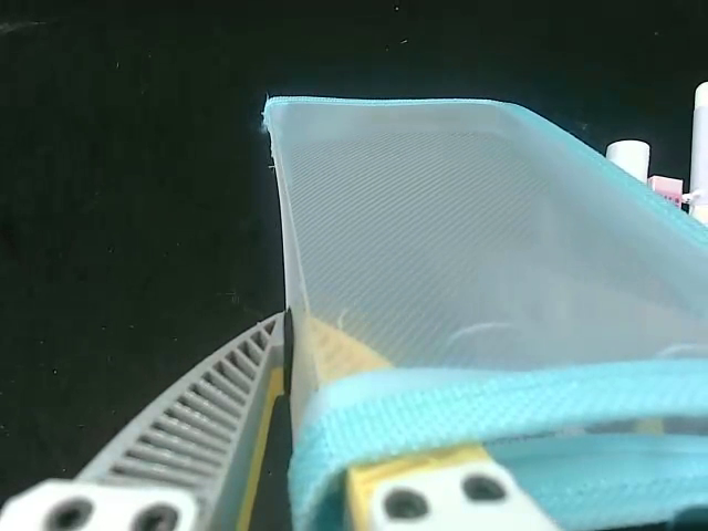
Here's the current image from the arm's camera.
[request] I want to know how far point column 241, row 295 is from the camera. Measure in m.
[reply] I'd say 0.276 metres.
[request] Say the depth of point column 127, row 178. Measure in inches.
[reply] About 11.4 inches.
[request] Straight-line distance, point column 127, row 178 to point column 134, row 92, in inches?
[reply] 2.1 inches or so.
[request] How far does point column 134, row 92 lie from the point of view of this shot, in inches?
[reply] Depth: 11.8 inches.
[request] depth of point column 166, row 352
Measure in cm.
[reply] It's roughly 26.9 centimetres from the lens.
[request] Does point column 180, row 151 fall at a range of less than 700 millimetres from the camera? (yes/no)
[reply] yes
